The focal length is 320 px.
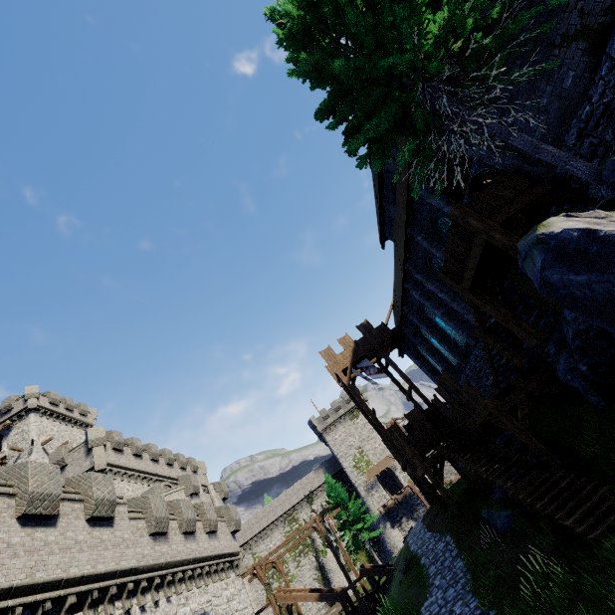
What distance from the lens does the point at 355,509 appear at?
34199 millimetres

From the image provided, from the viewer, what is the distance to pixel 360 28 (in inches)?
308

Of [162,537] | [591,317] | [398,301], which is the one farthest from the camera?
[398,301]

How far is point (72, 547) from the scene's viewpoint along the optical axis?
11.7 meters

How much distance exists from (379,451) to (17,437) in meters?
49.4

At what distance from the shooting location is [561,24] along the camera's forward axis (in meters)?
7.90

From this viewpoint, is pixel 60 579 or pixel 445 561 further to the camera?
pixel 445 561

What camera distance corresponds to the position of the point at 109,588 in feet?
40.3

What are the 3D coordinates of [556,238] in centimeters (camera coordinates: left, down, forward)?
(-443, -123, 568)

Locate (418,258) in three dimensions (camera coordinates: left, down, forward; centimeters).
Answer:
(-677, -301, 1946)

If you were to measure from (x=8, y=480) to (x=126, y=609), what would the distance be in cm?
690

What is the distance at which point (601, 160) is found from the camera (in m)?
8.34

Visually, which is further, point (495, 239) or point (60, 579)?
point (60, 579)

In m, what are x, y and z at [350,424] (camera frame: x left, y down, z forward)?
(-7.62, 20.56, 56.37)

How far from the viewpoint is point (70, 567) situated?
36.6ft

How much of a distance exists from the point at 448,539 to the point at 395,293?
17326 millimetres

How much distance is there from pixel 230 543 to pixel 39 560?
15.6m

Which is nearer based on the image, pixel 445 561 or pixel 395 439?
pixel 445 561

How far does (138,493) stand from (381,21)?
37907 mm

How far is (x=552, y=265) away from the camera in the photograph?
583cm

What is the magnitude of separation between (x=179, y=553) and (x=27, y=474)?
9822 millimetres

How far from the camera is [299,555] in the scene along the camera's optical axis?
5005cm

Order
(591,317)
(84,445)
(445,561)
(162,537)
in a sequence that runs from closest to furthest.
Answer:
1. (591,317)
2. (445,561)
3. (162,537)
4. (84,445)
